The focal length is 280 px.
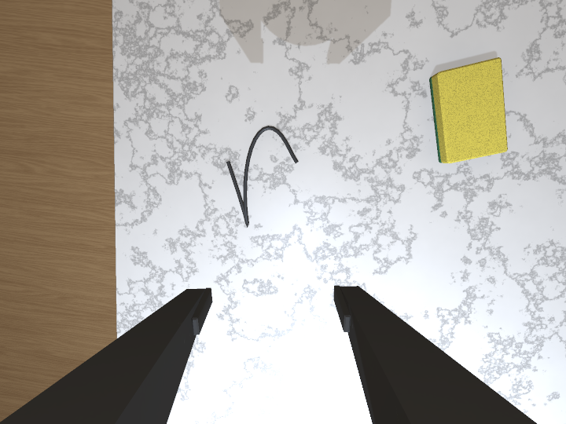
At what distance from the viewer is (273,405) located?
18.91 inches

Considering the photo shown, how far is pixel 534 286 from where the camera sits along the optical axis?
0.406 metres

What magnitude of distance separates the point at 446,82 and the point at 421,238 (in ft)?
0.672

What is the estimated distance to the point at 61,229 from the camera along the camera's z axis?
120.3 centimetres

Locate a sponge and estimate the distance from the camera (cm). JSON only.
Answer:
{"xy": [469, 111], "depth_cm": 34.3}

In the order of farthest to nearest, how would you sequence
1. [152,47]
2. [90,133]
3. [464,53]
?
[90,133], [152,47], [464,53]

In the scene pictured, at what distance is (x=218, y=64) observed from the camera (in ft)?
1.240

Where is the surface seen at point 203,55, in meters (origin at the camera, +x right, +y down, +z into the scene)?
(-0.106, -0.210, 0.377)

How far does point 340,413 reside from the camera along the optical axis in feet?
1.553

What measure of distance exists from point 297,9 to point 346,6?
0.200 feet

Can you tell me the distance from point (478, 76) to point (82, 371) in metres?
0.435

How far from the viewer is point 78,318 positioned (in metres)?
1.286

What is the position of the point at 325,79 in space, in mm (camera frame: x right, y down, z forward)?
(56, -175, 372)

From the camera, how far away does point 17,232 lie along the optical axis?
122.1 centimetres

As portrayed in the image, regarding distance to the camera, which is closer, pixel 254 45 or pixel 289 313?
pixel 254 45

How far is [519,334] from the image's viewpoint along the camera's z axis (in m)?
0.422

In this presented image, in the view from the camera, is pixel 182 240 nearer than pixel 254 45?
No

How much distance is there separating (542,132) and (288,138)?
33.0cm
